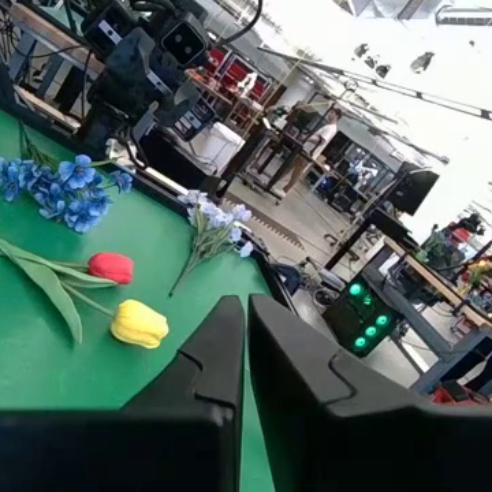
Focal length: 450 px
| the red tulip side relative to gripper (left/right) | left |
| axial distance tip to the red tulip (mm) | 303 |
